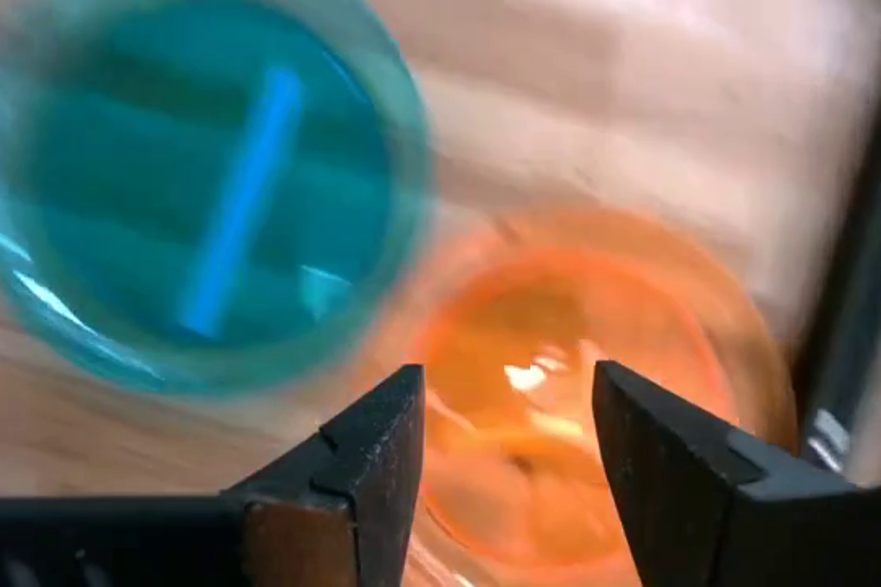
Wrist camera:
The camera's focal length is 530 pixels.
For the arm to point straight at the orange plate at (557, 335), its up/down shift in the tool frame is 0.030 m down.
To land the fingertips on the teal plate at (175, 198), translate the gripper 0.115 m to the left, 0.021 m up and 0.094 m forward.
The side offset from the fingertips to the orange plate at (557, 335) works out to 0.024 m to the right.
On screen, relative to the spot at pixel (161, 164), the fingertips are lower.
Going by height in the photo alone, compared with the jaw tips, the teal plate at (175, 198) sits higher.
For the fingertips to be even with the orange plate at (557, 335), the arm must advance 0.087 m.
